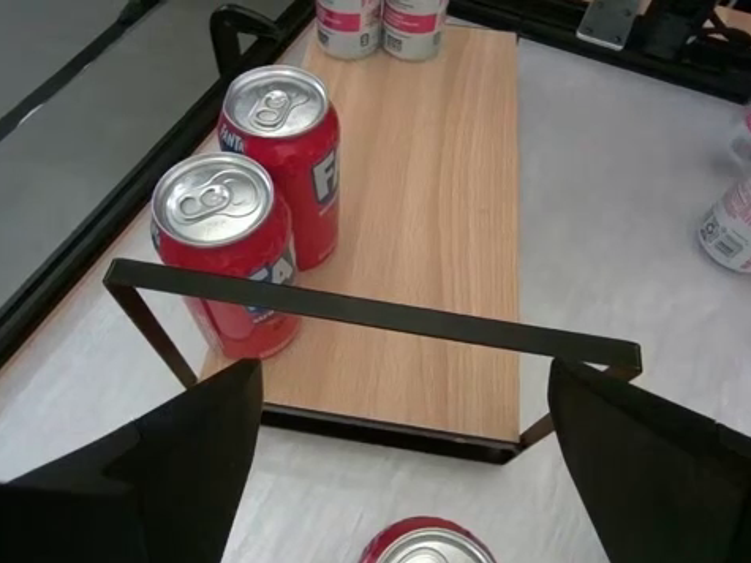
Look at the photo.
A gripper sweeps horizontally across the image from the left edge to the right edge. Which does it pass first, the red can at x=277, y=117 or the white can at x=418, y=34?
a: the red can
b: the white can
a
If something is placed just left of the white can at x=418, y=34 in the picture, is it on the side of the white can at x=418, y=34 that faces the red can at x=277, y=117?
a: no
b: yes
b
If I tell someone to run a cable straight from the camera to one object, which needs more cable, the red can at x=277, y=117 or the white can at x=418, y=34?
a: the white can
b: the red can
a
